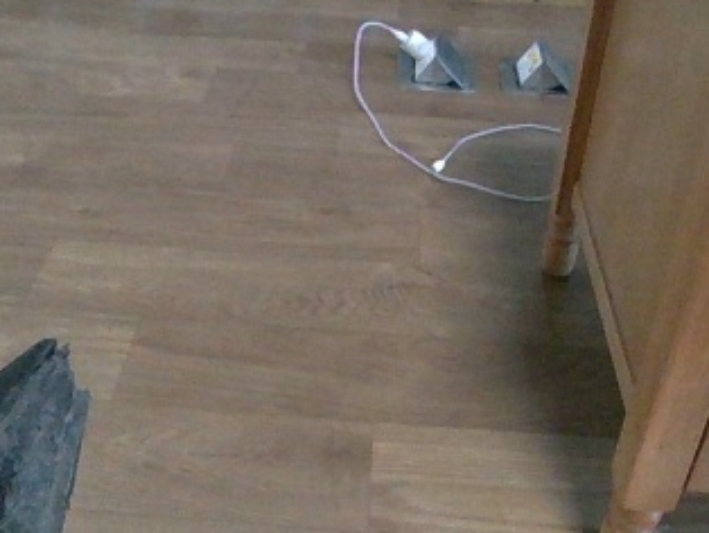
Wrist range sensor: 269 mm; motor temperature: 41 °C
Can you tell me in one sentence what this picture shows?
A wood-look floor with a pale cable plugged into a floor outlet, next to a wooden piece of furniture on the right.
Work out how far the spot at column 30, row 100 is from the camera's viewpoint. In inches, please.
about 51.1 inches
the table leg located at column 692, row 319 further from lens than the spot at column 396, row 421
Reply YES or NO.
NO
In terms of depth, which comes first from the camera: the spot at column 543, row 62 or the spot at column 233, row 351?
the spot at column 233, row 351
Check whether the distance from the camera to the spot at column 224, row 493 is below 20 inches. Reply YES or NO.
NO
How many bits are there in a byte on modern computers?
Eight
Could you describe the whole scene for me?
The view looks down at a brown floor with a wood-plank pattern. Near the top are two pop-up floor outlets, one with a pale cable plugged in that loops toward a wooden piece of furniture on the right. A dark grey, rough-edged object pokes in at the lower left.
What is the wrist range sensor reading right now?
269 mm
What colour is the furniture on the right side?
Light orange-brown
